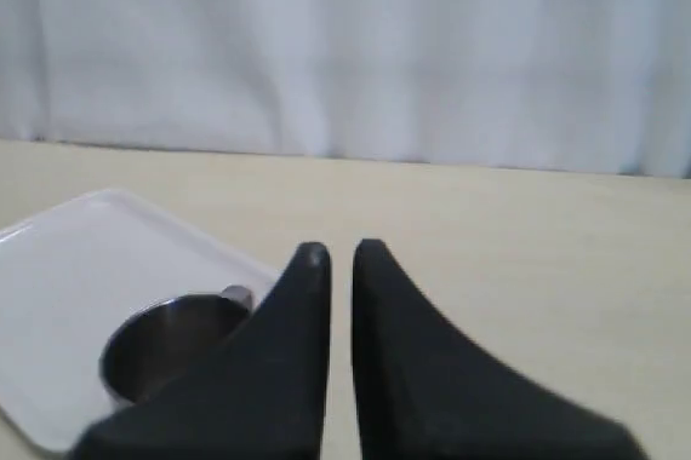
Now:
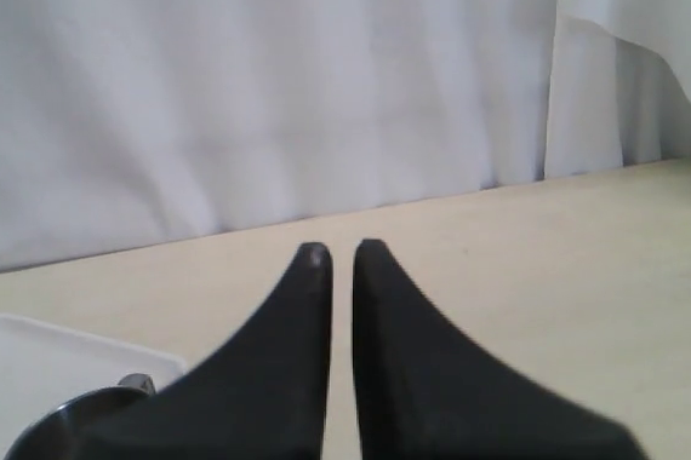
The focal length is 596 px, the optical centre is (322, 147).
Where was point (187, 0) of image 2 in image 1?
out of view
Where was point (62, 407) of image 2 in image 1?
[168, 302]
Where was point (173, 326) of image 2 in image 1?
[273, 240]
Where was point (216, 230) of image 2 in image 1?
[326, 154]
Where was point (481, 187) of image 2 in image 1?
[620, 171]
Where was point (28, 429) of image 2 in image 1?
[135, 315]
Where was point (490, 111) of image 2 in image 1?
[655, 91]
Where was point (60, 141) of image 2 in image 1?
[195, 33]
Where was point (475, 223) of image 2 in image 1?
[606, 210]
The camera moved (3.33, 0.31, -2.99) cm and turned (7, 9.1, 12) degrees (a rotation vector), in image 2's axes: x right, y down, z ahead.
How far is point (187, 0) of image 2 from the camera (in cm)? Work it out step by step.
In image 1: out of view, so can't triangulate
Depth by eye ≈ 63.1 cm
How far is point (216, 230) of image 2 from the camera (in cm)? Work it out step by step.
In image 1: (326, 154)
Lens distortion: small
Without the rotation = (326, 154) rotated by (-7, -9.1, -12) degrees = (240, 236)
Parallax in x = 240 - 216 = 24 px
Pixels from centre = 240 - 322 = -82 px
Depth = (focal length · move right - pixels from centre · move ahead) / parallax = (596 · 3.33 - (-82) · (-2.99)) / 24 = (1984.68 - 245.18) / 24 = 1739.5 / 24 = 72.5 cm
